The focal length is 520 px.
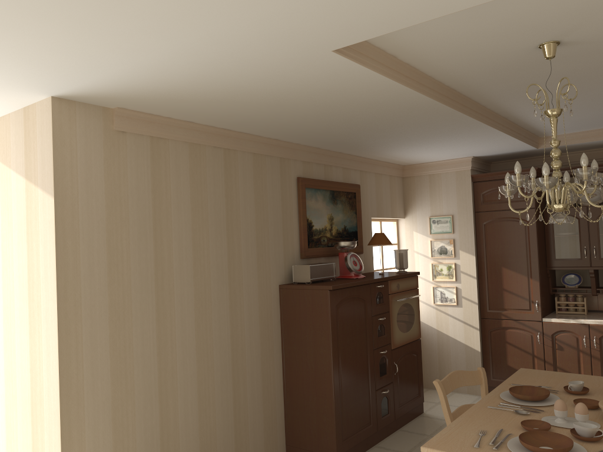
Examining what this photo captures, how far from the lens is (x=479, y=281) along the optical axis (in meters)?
5.48

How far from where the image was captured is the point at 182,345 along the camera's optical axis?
3.34 metres

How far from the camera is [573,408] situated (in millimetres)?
2630

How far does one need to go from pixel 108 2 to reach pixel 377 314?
3286 millimetres

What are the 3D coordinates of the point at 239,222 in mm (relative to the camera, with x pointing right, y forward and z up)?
(-454, 3817, 28)

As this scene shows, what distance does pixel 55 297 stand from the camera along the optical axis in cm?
272

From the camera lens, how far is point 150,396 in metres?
3.13

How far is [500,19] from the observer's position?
227 cm

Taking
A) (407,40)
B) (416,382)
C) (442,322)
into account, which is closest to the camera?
(407,40)

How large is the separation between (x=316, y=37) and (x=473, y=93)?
1.69 m

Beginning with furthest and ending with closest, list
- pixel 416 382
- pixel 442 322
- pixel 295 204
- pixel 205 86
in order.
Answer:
pixel 442 322
pixel 416 382
pixel 295 204
pixel 205 86

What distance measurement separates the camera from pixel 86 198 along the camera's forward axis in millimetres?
2873

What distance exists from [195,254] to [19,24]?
1862 mm

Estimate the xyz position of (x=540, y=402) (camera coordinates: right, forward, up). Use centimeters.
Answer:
(126, 275, -93)

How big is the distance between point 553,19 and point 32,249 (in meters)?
2.84

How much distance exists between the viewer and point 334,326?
3860 mm

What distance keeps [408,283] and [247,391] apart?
1881mm

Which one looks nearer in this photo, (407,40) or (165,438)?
(407,40)

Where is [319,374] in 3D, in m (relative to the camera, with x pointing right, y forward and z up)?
(0.13, 3.89, -1.11)

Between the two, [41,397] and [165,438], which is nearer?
[41,397]

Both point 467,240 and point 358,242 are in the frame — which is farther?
point 467,240

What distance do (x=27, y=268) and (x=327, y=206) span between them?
2535 mm

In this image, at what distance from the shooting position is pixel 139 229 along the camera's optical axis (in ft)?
10.3
